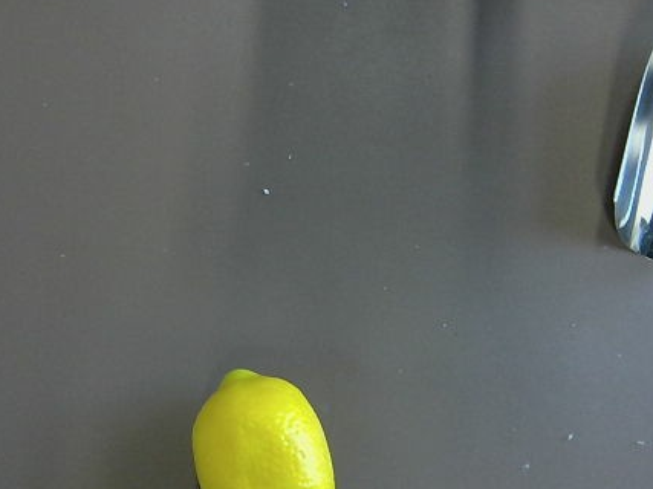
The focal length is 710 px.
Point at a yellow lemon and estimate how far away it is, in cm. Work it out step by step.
Pixel: (265, 469)
Endpoints: (201, 486), (329, 454)
Size in the image = √((329 - 201)² + (486 - 454)²) = 132 px
Physical size ≈ 5.9 cm
Distance = focal length × physical size / size in the image = 710 × 5.9 / 132 = 31.7 cm
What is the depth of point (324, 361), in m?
0.373
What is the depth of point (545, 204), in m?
0.382
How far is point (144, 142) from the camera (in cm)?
39.8
